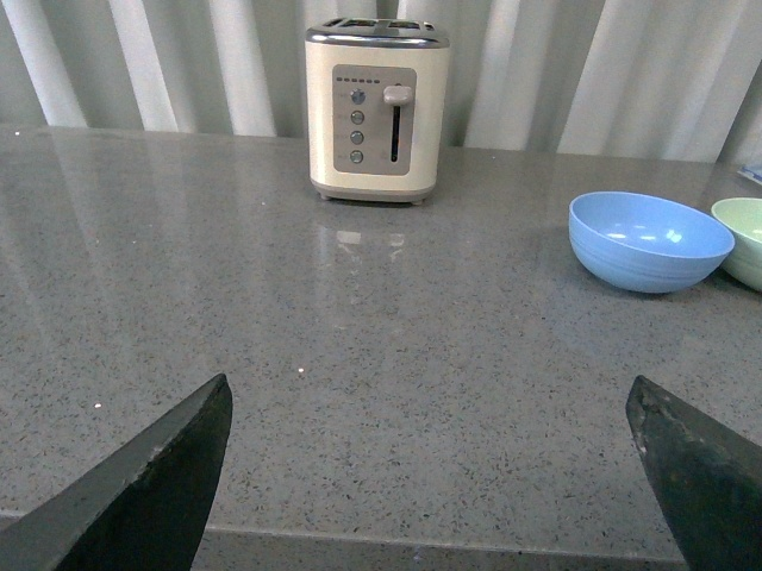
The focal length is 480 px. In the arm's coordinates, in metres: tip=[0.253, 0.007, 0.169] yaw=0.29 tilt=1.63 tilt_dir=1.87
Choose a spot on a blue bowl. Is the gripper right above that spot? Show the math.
Blue bowl: at (625, 250)
Spot straight below the gripper: below the picture
Error right in the picture ≈ 0.182 m
Error up in the picture ≈ 0.262 m
Picture right, in the arm's axes = (cos(yaw), sin(yaw)) = (cos(0.29), sin(0.29)) = (0.958, 0.286)
Picture up, in the arm's axes = (-sin(yaw), cos(yaw)) = (-0.286, 0.958)
Move = error right × picture right + error up × picture up = 0.182 × (0.958, 0.286) + 0.262 × (-0.286, 0.958) = (0.099, 0.303) m
New position = tip + move = (0.253, 0.007) + (0.099, 0.303) = (0.352, 0.310) m
Length of the move = √(0.099² + 0.303²) = 0.319 m
Lined up (within 0.02 m)? 0.319 ≥ 0.02, so no
